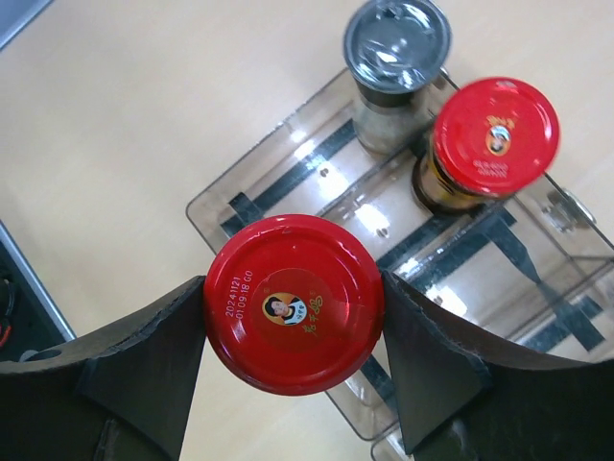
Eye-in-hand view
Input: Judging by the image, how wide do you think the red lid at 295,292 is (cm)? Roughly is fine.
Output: about 6 centimeters
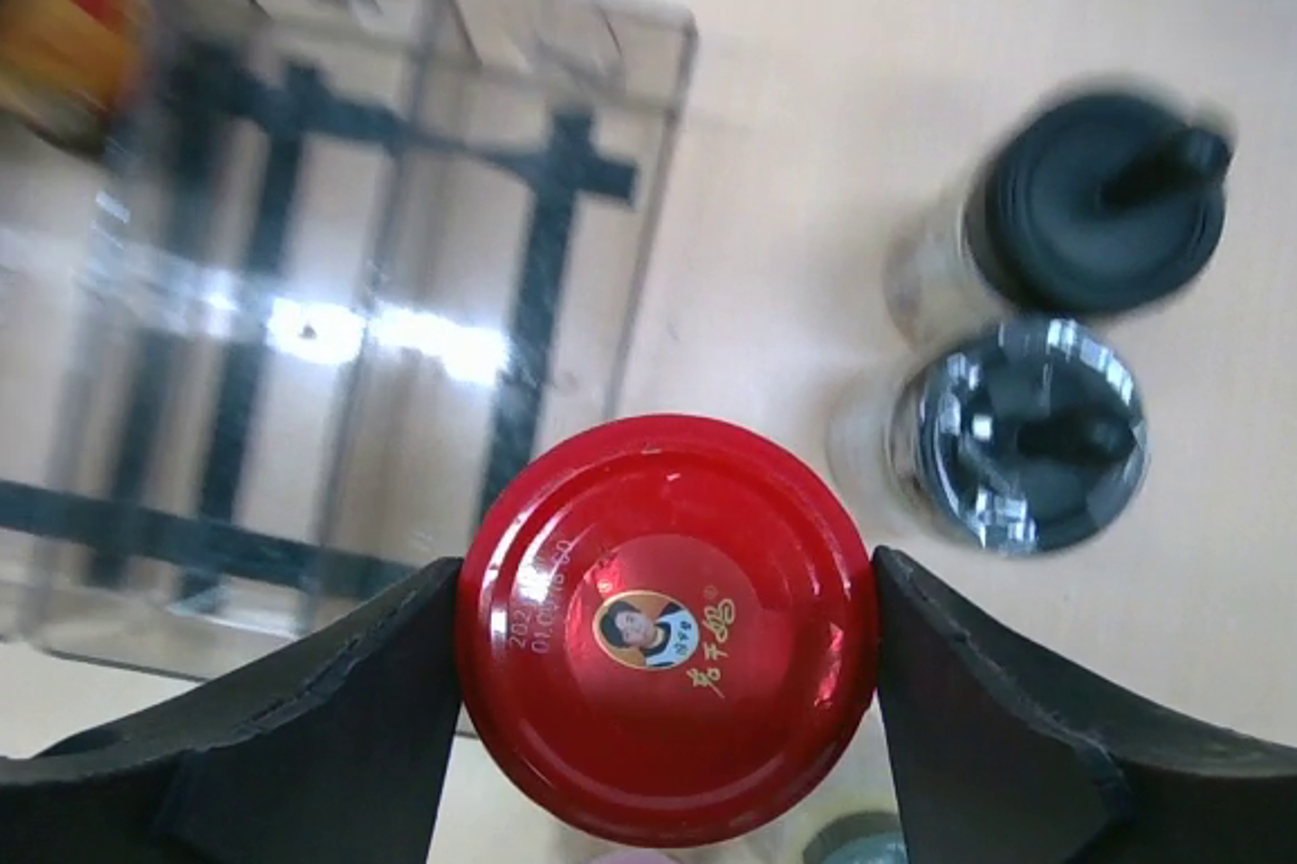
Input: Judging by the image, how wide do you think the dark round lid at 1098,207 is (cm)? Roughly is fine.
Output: about 6 centimeters
